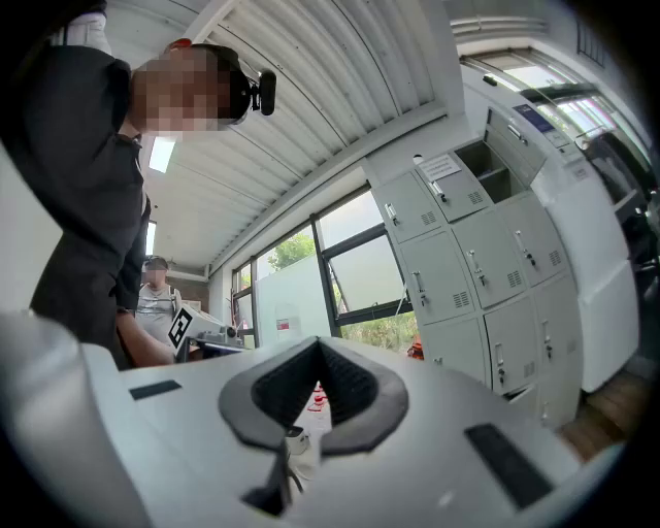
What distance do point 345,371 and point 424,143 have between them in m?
2.081

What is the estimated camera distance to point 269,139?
1426 millimetres

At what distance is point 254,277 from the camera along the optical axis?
3.019 m

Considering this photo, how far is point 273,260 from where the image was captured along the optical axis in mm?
2808

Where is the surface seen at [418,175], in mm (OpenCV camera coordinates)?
(595, -544, 816)

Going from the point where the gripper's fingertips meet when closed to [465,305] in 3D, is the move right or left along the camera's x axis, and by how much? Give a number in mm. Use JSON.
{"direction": "right", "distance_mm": 682}

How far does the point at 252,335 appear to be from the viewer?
2749 mm

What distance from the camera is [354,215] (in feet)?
6.548

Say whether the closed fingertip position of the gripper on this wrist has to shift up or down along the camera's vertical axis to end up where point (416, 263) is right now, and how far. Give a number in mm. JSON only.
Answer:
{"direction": "up", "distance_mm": 48}

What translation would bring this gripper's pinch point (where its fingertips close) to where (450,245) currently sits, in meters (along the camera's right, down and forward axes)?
(0.655, -0.138, 0.560)

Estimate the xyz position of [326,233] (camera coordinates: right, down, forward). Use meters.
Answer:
(0.047, -0.417, 2.214)

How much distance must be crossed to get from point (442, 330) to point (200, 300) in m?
4.763

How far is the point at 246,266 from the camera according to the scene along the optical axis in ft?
11.061

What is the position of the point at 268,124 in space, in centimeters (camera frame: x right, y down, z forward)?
(-56.5, -144.0, 125.8)

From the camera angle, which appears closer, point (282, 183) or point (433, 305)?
point (433, 305)

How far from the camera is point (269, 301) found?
8.599ft

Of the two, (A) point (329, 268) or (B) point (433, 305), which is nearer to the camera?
(B) point (433, 305)

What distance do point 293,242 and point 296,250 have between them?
0.547 ft

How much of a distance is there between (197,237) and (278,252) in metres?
1.735

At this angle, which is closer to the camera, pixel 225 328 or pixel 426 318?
pixel 225 328

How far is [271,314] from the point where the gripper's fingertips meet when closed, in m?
2.711

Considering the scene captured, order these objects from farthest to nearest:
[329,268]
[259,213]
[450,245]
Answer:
[259,213] → [329,268] → [450,245]

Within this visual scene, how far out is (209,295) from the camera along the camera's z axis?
361.5cm

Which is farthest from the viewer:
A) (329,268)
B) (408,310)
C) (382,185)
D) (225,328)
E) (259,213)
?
(259,213)

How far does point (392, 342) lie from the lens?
142.1cm

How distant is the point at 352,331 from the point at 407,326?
62.4 centimetres

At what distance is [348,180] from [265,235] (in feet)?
5.350
